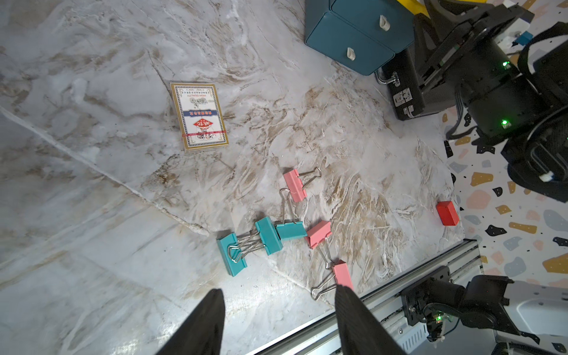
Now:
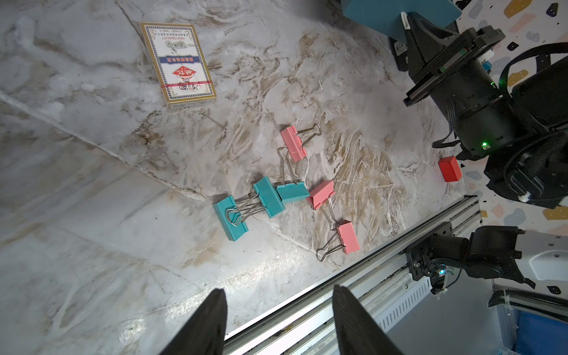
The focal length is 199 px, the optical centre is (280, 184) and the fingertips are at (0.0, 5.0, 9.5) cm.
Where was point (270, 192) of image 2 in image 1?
[270, 231]
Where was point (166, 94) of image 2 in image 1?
[186, 141]
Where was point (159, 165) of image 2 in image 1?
[173, 202]
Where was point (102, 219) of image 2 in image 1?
[118, 249]
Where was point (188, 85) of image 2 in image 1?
[205, 134]
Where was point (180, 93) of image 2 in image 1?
[198, 141]
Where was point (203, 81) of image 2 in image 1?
[218, 130]
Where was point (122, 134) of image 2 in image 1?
[144, 174]
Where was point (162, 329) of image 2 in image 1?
out of view
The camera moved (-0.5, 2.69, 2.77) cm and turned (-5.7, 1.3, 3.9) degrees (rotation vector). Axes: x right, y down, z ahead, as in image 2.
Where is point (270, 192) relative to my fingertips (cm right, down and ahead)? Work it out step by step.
In image 1: (270, 231)
Lens distortion: small, but non-square pixels can throw off triangulation
Depth ~ 27.4 cm
Right of the camera = (x - centre x) * depth / focal length = (270 - 280) * 27.4 / 199 = -1.4 cm
Down from the camera = (y - centre y) * depth / focal length = (192 - 184) * 27.4 / 199 = 1.1 cm
From the fingertips = (right, down, depth) - fingertips = (-1.4, 1.1, 27.4) - (0.0, 5.0, 9.5) = (-1.4, -3.9, 17.9) cm
Between the fingers? no
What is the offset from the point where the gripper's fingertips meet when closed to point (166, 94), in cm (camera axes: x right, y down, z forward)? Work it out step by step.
In image 1: (186, 141)
Lens distortion: small
Corrected for the turn = (186, 141) rotated by (5.7, -1.3, -3.9) degrees = (174, 126)
Parallax in y = 126 - 94 = 32 px
Pixels from centre = 126 - 184 = -58 px
Depth = (focal length * move down - pixels from centre * move ahead) / parallax = (199 * 2.69 - (-58) * 2.77) / 32 = (535.31 - (-160.66)) / 32 = 695.97 / 32 = 21.7 cm
Right of the camera ~ -12.4 cm
Down from the camera ~ -9.3 cm
From the fingertips = (right, down, depth) - fingertips = (-12.4, -9.3, 21.7) - (0.0, 5.0, 9.5) = (-12.4, -14.3, 12.2) cm
Between the fingers? no
